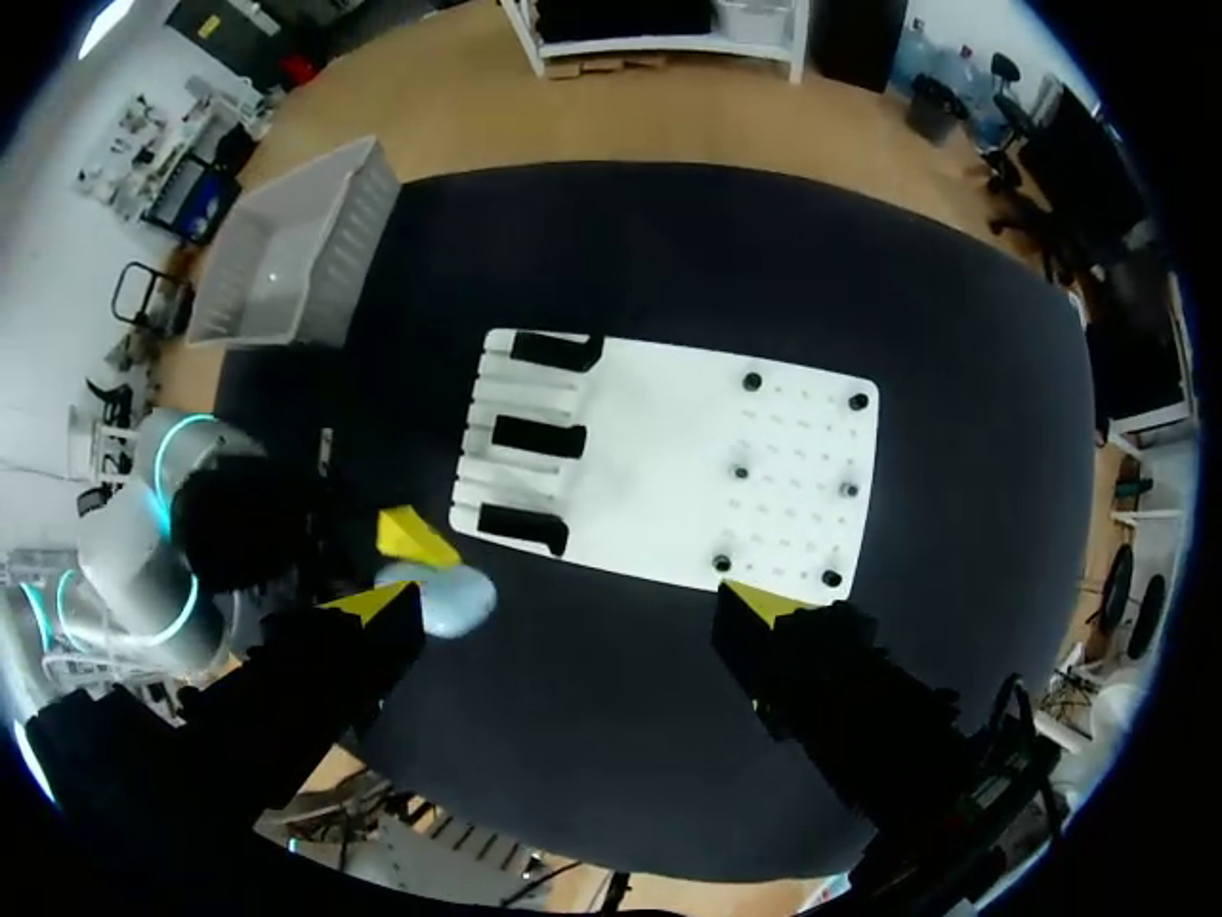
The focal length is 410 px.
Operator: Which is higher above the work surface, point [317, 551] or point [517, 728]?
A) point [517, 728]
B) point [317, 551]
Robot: B) point [317, 551]
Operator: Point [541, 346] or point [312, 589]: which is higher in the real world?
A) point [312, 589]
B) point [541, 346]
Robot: A) point [312, 589]
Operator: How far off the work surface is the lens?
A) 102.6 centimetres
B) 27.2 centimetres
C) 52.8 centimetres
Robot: B) 27.2 centimetres
